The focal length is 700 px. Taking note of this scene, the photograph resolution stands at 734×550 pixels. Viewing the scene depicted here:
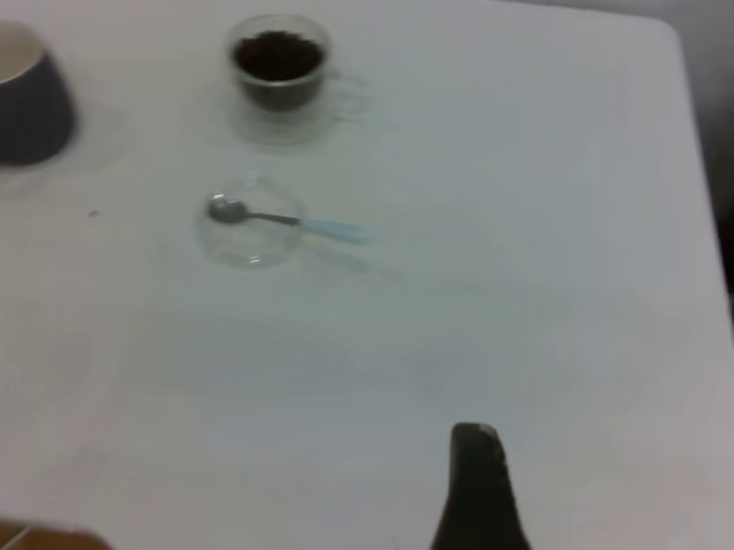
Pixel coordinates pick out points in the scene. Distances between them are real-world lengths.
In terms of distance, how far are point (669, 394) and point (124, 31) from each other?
58.9 cm

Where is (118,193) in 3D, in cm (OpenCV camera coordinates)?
(-20.1, -7.3, 58.3)

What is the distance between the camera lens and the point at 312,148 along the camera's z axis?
61.9 cm

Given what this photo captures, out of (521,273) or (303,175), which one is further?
(303,175)

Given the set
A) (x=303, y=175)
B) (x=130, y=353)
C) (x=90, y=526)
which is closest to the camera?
(x=90, y=526)

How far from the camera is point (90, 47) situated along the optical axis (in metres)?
0.676

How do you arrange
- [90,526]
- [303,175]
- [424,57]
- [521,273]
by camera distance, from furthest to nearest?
[424,57] > [303,175] > [521,273] > [90,526]

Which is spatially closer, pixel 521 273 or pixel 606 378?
pixel 606 378

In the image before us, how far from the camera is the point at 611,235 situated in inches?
22.75

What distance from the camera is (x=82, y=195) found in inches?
22.82

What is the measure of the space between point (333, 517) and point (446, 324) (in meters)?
0.164

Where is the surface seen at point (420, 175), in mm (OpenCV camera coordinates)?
(51, -92, 606)

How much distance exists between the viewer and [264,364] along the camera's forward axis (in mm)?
505

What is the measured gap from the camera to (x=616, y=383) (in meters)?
0.508

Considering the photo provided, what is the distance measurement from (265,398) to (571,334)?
233 millimetres

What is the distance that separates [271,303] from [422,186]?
0.559 ft

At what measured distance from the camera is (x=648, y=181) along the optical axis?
0.611 m

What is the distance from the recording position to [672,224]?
58.7 cm

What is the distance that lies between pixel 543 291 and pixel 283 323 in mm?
203

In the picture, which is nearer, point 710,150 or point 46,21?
point 46,21

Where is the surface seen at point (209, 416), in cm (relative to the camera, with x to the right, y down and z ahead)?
(-10.5, 9.4, 48.3)

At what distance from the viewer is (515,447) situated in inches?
18.88

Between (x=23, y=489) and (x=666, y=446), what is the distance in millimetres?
429
